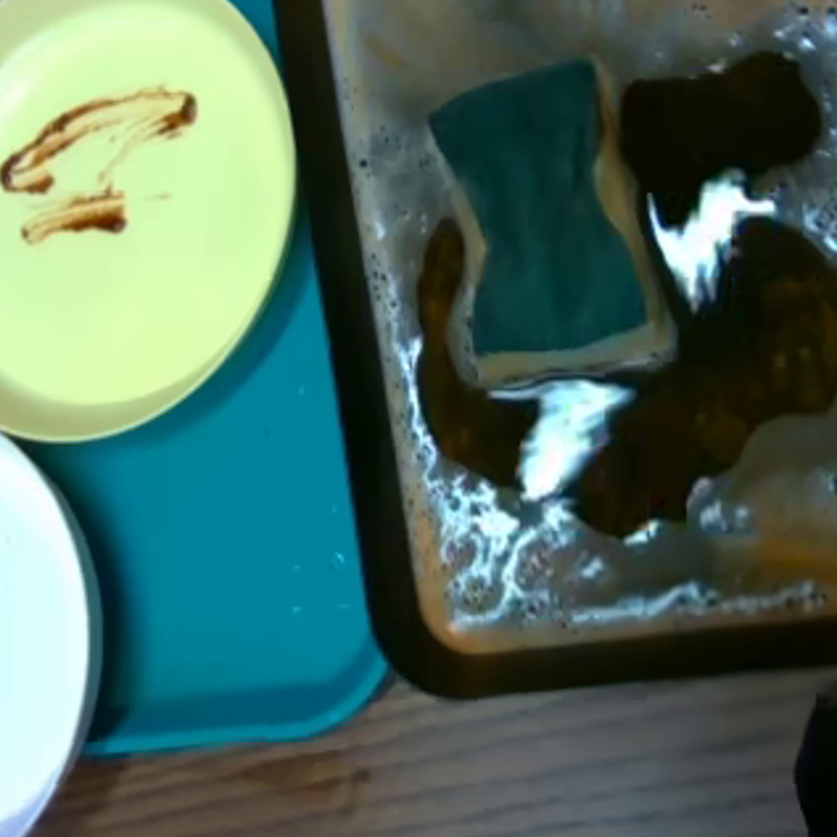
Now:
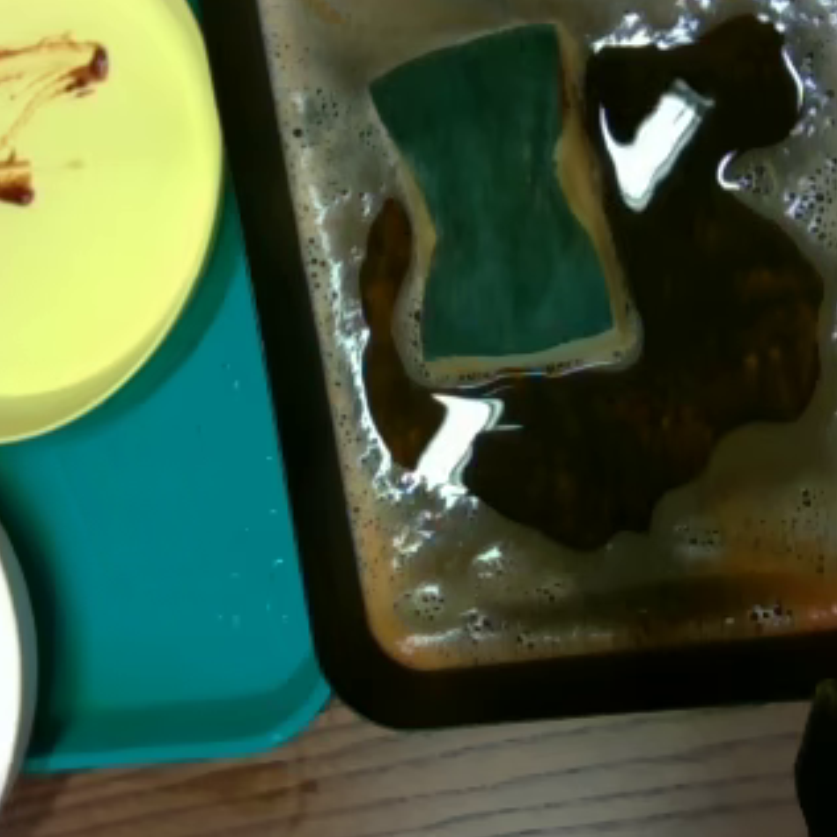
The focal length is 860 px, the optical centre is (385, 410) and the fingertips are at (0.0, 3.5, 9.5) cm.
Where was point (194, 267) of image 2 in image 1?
[264, 288]
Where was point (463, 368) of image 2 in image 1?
[509, 367]
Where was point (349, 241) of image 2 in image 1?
[408, 256]
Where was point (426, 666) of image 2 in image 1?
[474, 651]
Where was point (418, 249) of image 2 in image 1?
[470, 261]
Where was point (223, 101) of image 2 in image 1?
[298, 135]
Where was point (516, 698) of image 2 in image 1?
[560, 672]
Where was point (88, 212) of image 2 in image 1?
[171, 239]
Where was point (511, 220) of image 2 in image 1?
[553, 227]
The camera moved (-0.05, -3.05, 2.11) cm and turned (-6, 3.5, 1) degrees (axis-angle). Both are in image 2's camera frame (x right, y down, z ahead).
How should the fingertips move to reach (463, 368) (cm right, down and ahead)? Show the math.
In image 1: (509, 367)
Lens distortion: small
With the camera's turn undone = (509, 367) rotated by (6, -3.5, -1) degrees = (455, 275)
Parallax in y = 275 - 368 = -93 px
Pixels from centre = 275 - 410 = -135 px
Depth = (focal length * move down - pixels from centre * move ahead) / parallax = (860 * (-3.05) - (-135) * 2.11) / (-93) = (-2623 - (-284.85)) / (-93) = -2338.15 / (-93) = 25.1 cm
Right of the camera = (x - centre x) * depth / focal length = (463 - 385) * 25.1 / 860 = 2.3 cm
Down from the camera = (y - centre y) * depth / focal length = (368 - 410) * 25.1 / 860 = -1.2 cm
Offset = (right, down, depth) - fingertips = (2.3, -1.2, 25.1) - (0.0, 3.5, 9.5) = (2.3, -4.7, 15.6) cm
Between the fingers? no
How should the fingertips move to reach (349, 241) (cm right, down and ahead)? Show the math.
In image 1: (408, 256)
Lens distortion: small
With the camera's turn undone = (408, 256) rotated by (6, -3.5, -1) degrees = (352, 161)
Parallax in y = 161 - 241 = -80 px
Pixels from centre = 161 - 410 = -249 px
Depth = (focal length * move down - pixels from centre * move ahead) / parallax = (860 * (-3.05) - (-249) * 2.11) / (-80) = (-2623 - (-525.39)) / (-80) = -2097.61 / (-80) = 26.2 cm
Right of the camera = (x - centre x) * depth / focal length = (349 - 385) * 26.2 / 860 = -1.1 cm
Down from the camera = (y - centre y) * depth / focal length = (241 - 410) * 26.2 / 860 = -5.1 cm
Offset = (right, down, depth) - fingertips = (-1.1, -5.1, 26.2) - (0.0, 3.5, 9.5) = (-1.1, -8.6, 16.7) cm
Between the fingers? no
